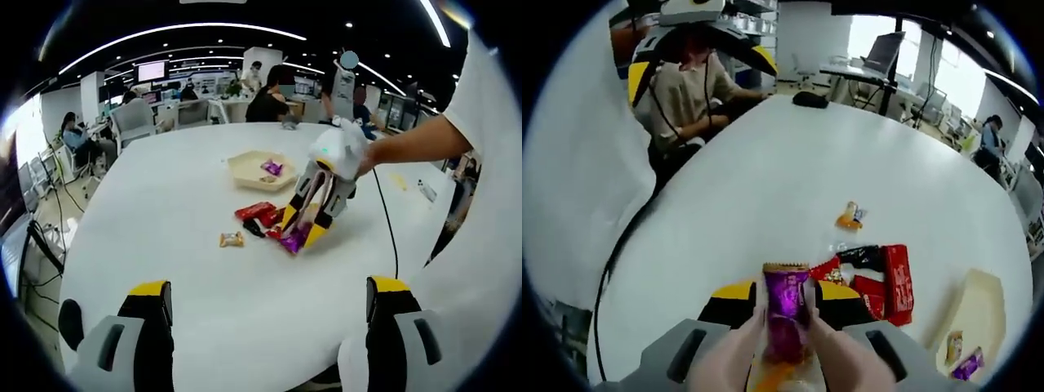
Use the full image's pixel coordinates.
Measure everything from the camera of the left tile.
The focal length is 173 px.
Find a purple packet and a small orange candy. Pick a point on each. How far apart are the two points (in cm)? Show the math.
Purple packet: at (296, 238), depth ≈ 29.7 cm
Small orange candy: at (231, 240), depth ≈ 29.2 cm
Offset in the image plane ≈ 11.4 cm
Depth offset = 29.7 − 29.2 = 0.5 cm
Distance = √(offset in the image plane² + depth offset²) = √(11.4² + 0.5²) = 11.4 cm
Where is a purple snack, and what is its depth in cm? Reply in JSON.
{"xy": [271, 168], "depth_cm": 49.9}
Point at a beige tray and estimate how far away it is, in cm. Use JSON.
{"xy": [244, 172], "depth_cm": 49.7}
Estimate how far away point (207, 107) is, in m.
1.610
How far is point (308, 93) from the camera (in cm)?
483.2
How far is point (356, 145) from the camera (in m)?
0.189
